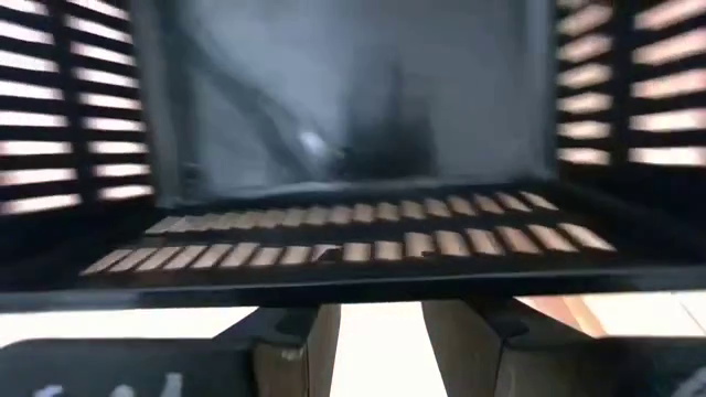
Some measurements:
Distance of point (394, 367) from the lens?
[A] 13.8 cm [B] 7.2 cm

A

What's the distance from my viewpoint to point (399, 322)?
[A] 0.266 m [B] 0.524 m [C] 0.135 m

C

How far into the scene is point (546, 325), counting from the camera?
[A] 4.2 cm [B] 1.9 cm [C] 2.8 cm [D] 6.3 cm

D

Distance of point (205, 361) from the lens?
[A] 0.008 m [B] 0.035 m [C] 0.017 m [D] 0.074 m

B

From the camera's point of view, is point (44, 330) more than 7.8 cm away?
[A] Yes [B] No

A

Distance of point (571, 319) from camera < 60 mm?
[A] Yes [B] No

B

